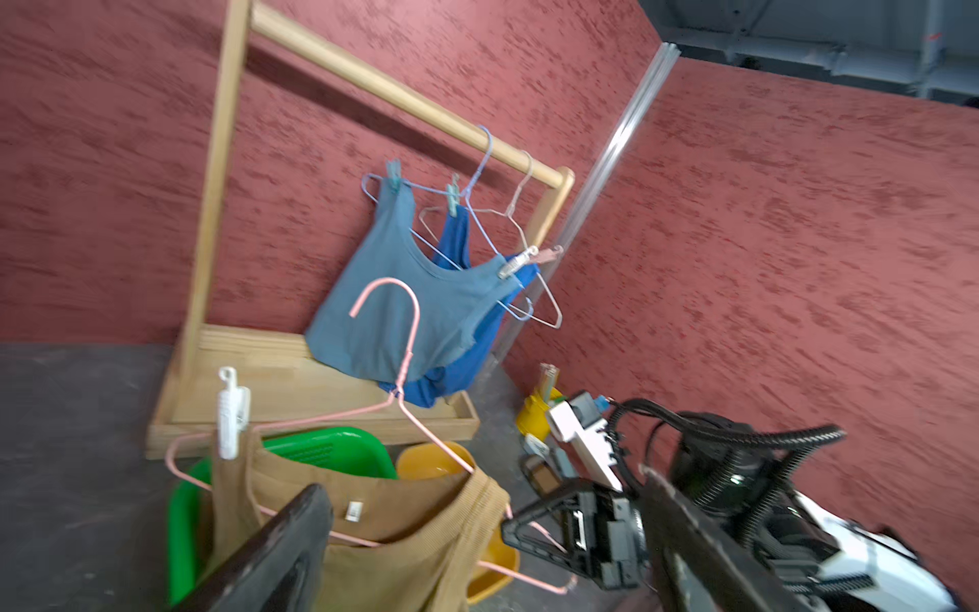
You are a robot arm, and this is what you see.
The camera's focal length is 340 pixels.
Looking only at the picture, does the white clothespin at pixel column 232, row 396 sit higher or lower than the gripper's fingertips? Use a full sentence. The white clothespin at pixel column 232, row 396 is higher in the picture.
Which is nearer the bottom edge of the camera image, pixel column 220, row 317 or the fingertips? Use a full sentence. The fingertips are closer to the bottom edge than pixel column 220, row 317.
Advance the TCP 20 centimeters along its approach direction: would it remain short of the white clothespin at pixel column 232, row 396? No
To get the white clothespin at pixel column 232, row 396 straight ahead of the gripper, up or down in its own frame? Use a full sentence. For pointing at the white clothespin at pixel column 232, row 396, the required vertical shift in the gripper's frame is down.
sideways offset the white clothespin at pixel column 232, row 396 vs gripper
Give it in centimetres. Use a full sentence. The sideways correction needed to align the end effector with the white clothespin at pixel column 232, row 396 is 20.7 centimeters to the left.
